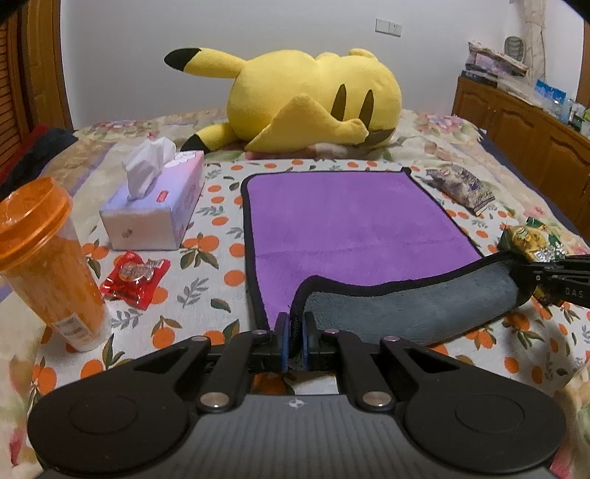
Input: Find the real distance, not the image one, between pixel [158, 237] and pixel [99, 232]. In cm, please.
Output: 10.9 centimetres
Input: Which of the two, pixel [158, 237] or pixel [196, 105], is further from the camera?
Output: pixel [196, 105]
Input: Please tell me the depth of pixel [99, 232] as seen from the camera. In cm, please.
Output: 28.7 centimetres
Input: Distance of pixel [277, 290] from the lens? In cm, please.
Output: 24.9 centimetres
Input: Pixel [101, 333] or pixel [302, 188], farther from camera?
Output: pixel [302, 188]
